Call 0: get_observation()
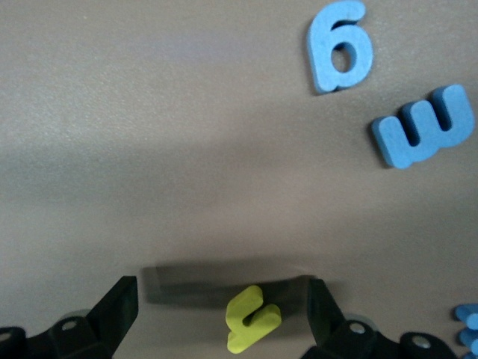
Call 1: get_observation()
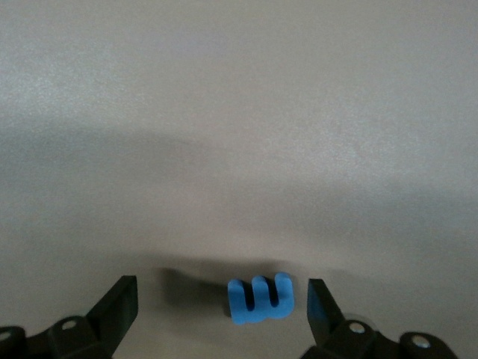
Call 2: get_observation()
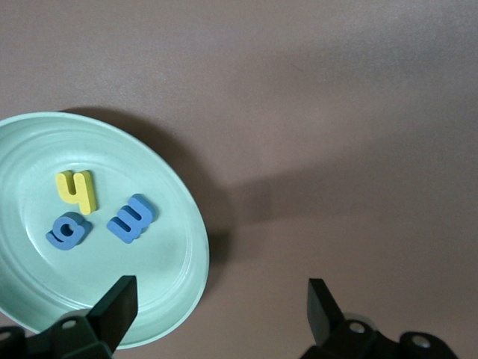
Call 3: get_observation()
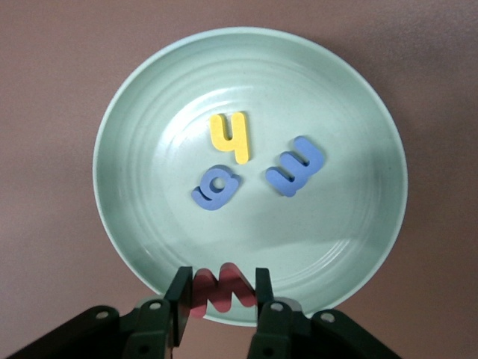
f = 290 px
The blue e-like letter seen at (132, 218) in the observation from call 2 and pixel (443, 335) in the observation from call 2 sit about 29.0 centimetres from each other.
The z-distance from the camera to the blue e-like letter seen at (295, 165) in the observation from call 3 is 18.8 centimetres.
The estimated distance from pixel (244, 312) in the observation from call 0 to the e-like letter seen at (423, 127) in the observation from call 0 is 11.7 centimetres.
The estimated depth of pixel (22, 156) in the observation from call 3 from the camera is 22.5 centimetres.
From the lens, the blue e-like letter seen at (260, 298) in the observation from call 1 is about 16.4 centimetres away.
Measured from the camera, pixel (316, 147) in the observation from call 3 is 19.0 centimetres away.
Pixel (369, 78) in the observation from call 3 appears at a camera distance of 17.8 centimetres.
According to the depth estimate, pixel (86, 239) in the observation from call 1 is 16.0 centimetres from the camera.
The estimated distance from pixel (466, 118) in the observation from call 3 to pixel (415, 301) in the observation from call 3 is 13.9 centimetres.
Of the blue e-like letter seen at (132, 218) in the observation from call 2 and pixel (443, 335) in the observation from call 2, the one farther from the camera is pixel (443, 335) in the observation from call 2.
